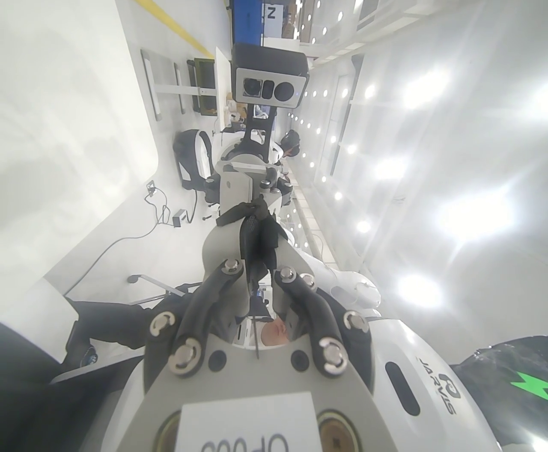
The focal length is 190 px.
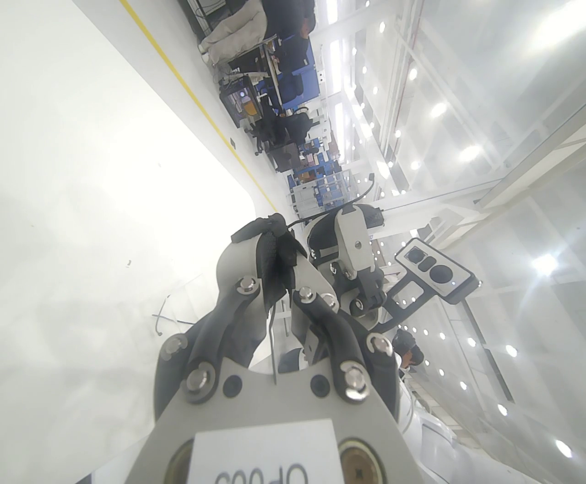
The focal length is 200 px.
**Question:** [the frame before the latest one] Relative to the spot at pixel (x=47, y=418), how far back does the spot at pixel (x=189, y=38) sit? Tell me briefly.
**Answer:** Approximately 2.04 m.

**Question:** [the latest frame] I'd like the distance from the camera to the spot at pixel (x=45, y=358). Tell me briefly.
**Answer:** Depth: 0.19 m.

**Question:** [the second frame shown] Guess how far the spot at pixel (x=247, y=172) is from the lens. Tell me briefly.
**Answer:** About 2.93 m.

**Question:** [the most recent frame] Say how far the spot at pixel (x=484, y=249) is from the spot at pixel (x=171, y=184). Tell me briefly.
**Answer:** Close to 6.09 m.

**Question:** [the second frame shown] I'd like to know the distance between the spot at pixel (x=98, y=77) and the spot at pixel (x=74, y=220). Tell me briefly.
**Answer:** Roughly 0.25 m.

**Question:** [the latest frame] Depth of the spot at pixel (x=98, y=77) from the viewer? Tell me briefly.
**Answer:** 0.32 m, roughly.

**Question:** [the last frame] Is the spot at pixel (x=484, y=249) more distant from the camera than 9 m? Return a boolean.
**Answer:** False

